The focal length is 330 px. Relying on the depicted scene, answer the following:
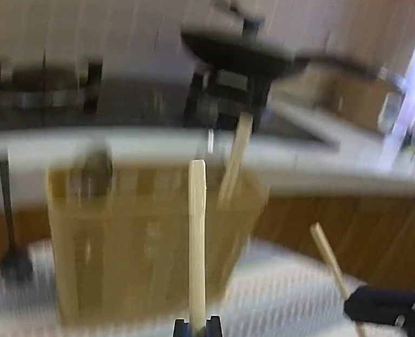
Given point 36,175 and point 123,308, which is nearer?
point 123,308

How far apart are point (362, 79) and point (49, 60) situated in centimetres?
98.0

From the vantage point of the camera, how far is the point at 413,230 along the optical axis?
86.6 centimetres

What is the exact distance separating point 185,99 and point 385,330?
0.557 metres

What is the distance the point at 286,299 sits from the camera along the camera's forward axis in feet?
1.221

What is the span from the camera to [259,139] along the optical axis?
0.563m

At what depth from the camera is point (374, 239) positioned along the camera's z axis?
33.73 inches

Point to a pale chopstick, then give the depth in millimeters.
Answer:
(197,241), 142 millimeters

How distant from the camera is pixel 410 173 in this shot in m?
0.778

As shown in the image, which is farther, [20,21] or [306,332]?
[20,21]

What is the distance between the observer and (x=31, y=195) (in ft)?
1.060

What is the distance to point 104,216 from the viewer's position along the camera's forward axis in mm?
220

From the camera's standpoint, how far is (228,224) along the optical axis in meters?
0.282

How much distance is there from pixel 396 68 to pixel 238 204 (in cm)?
133.7

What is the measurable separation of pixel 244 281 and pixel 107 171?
22.0cm

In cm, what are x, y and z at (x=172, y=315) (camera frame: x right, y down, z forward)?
(-3.6, 14.8, 31.1)

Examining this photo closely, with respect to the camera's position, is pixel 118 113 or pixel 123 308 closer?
pixel 123 308

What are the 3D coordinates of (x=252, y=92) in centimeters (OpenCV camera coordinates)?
(9.8, -17.1, 71.9)
